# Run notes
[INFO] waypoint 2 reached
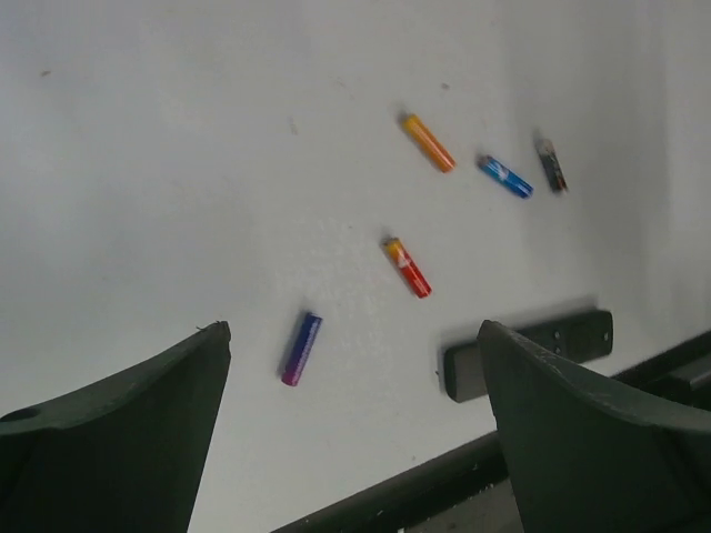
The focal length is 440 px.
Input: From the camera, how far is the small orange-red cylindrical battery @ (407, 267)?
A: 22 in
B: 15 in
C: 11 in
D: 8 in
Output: C
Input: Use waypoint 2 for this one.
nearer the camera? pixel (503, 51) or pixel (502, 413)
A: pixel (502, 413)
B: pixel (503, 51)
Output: A
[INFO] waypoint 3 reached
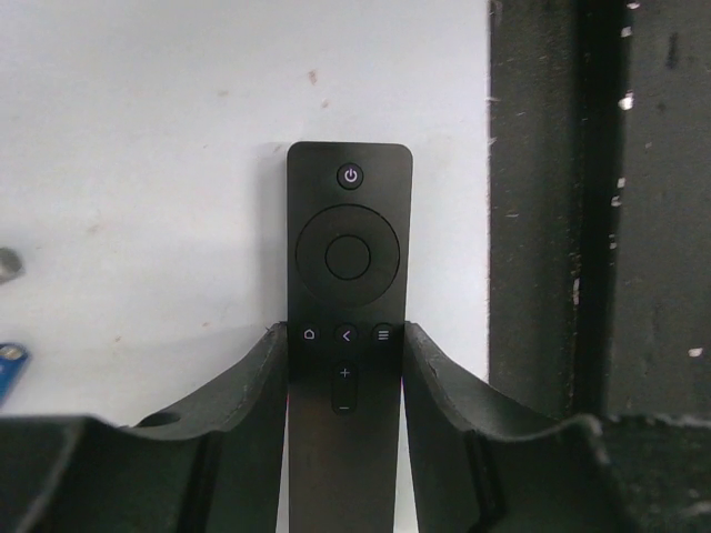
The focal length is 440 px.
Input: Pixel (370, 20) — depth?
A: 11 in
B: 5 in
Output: B
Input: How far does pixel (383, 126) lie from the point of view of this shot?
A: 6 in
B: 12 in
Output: A
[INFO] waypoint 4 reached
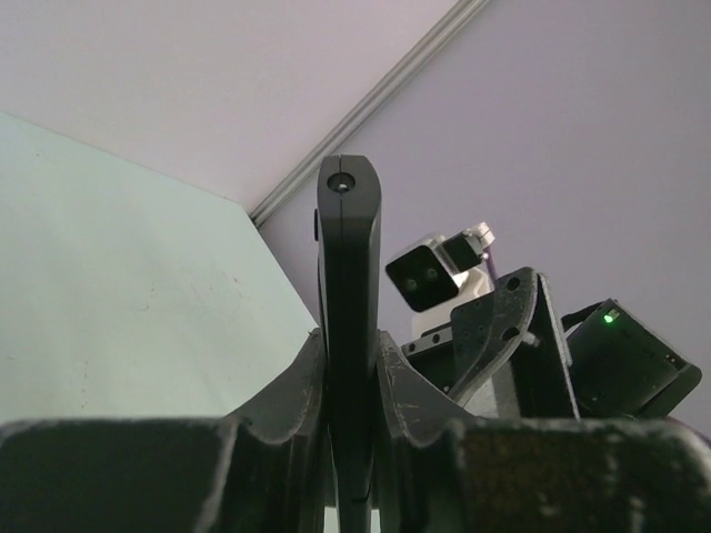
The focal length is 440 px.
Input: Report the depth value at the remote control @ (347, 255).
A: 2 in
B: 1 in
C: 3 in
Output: C
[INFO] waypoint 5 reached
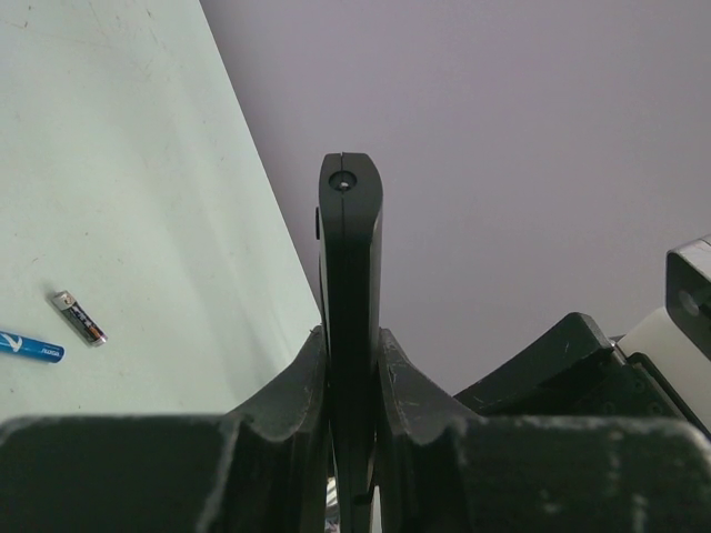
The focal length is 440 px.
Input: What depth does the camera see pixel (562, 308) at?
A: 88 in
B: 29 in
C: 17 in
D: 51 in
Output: B
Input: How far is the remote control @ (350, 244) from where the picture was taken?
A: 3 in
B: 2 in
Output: A
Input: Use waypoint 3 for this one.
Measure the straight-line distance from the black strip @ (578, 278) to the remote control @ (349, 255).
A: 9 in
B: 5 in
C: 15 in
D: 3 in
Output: D
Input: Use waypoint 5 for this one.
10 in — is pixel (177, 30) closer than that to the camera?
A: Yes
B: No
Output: B
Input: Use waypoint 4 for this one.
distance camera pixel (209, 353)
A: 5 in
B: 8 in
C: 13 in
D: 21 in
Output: D
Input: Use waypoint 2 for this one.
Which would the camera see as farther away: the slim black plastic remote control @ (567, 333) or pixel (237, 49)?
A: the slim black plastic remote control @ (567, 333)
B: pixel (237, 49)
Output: A
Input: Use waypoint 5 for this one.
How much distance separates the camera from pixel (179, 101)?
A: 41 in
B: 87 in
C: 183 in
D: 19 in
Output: D
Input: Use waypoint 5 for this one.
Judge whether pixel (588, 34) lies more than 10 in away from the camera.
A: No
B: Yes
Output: B
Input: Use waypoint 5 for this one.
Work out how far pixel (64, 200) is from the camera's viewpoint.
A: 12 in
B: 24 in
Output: A
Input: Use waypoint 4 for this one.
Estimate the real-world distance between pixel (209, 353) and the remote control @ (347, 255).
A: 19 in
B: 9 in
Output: A
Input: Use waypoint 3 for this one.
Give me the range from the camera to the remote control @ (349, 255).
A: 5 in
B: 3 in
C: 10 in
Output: A
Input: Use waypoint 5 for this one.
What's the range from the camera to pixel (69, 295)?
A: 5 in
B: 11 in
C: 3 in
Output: B
